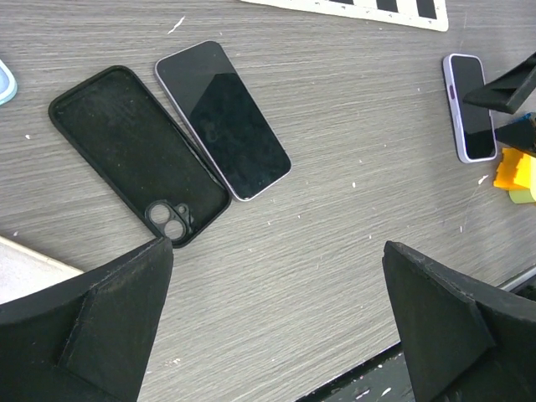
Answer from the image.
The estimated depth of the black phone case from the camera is 29.5 cm.
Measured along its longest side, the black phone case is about 15.3 cm.
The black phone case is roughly 7.6 cm across.
